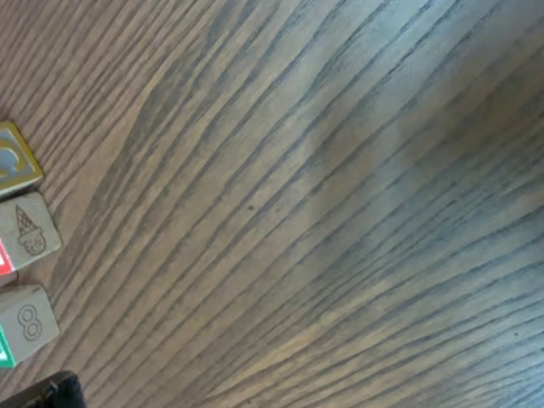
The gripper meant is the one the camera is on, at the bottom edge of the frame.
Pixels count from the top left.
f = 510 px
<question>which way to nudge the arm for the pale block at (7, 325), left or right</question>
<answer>Left.</answer>
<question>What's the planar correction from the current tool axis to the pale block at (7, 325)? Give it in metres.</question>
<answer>Left: 0.159m and down: 0.082m.</answer>
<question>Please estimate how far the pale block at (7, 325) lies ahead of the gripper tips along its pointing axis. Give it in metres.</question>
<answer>Roughly 0.131m.</answer>
